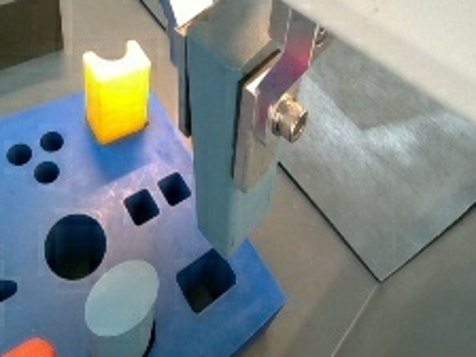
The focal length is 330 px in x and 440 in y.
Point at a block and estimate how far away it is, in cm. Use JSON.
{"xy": [115, 92], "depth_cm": 27.2}
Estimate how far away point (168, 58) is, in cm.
45.6
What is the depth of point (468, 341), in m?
0.201
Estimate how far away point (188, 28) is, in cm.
11.9
